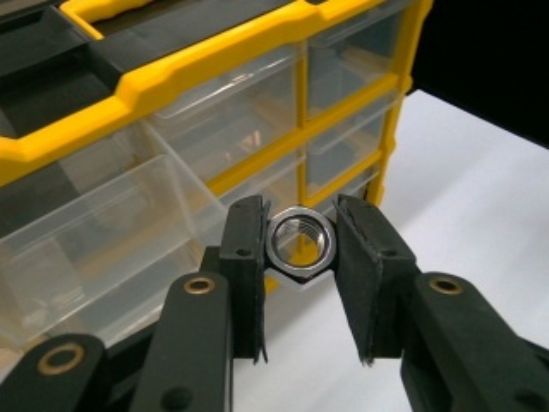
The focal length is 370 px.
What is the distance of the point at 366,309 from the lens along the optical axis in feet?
0.263

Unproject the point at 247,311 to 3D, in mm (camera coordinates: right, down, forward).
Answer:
(-6, 22, 78)

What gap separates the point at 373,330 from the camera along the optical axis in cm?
7.9

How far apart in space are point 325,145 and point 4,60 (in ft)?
0.771

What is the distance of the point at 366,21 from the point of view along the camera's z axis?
269 mm

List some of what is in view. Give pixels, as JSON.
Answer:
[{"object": "clear drawer", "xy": [69, 239]}, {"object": "steel hex nut", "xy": [301, 242]}]

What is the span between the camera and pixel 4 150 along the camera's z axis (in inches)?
6.26

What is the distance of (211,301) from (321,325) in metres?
0.379

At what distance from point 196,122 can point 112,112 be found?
56 millimetres

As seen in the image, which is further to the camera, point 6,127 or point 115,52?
point 115,52

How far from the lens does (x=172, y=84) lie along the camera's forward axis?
0.638ft

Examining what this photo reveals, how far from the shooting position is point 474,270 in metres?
0.457

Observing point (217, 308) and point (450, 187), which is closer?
point (217, 308)

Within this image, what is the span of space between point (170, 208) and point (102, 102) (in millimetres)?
66

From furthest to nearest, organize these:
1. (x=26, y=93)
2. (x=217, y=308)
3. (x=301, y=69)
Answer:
(x=301, y=69) > (x=26, y=93) > (x=217, y=308)

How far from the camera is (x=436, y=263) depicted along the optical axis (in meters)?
0.465

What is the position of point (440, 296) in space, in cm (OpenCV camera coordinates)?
(3.0, 1.6, 6.8)

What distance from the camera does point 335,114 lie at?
32.5cm
